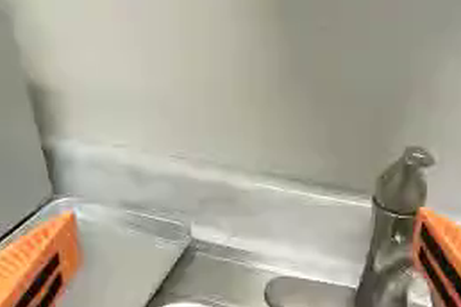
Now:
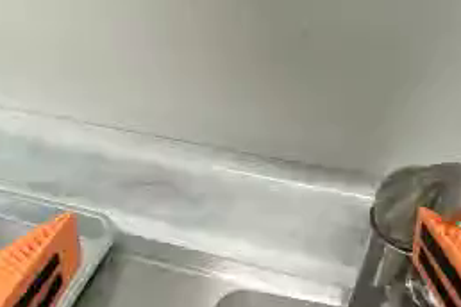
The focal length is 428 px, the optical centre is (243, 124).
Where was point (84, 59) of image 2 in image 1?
[182, 109]
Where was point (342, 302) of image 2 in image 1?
[358, 281]
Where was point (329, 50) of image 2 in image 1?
[346, 103]
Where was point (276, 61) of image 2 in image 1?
[311, 110]
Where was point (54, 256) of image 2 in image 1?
on the gripper
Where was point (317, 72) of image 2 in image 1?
[338, 117]
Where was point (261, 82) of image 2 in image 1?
[301, 124]
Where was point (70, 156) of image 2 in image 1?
[161, 179]
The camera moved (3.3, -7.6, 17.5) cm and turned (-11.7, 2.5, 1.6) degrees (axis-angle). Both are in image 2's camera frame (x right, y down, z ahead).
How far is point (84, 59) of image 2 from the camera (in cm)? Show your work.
Match in image 1: (182, 109)
Lens distortion: small
Corrected for the turn = (182, 109) rotated by (11.7, -2.5, -1.6) degrees = (159, 21)
Shift in x = 159 - 84 = 75 px
Pixels from centre = 159 - 243 = -84 px
Depth = (focal length × move right - pixels from centre × move ahead) / shift = (428 × 3.3 - (-84) × 17.5) / 75 = (1412.4 - (-1470)) / 75 = 2882.4 / 75 = 38.4 cm
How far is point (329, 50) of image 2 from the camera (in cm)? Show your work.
Match in image 1: (346, 103)
Lens distortion: small
Corrected for the turn = (346, 103) rotated by (11.7, -2.5, -1.6) degrees = (327, 11)
Shift in y = 11 - 50 = -39 px
Pixels from centre = 11 - 124 = -113 px
Depth = (focal length × move down - pixels from centre × move ahead) / shift = (428 × (-7.6) - (-113) × 17.5) / (-39) = (-3252.8 - (-1977.5)) / (-39) = -1275.3 / (-39) = 32.7 cm
